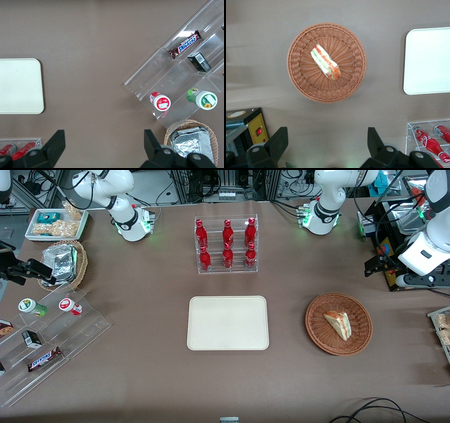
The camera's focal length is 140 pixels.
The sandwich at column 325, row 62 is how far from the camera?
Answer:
0.449 m
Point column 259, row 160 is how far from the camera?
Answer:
0.091 m
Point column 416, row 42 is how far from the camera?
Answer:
0.536 m
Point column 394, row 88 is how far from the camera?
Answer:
0.581 m
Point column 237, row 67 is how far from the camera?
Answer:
0.546 m
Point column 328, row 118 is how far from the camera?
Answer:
0.608 m
